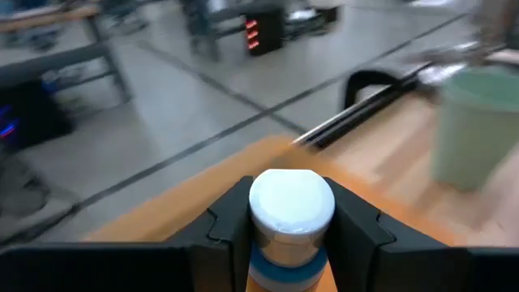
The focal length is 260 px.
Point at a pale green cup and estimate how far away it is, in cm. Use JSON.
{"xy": [478, 126], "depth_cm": 22.9}
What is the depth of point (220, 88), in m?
2.67
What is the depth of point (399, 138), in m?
0.36
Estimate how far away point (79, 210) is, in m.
1.49
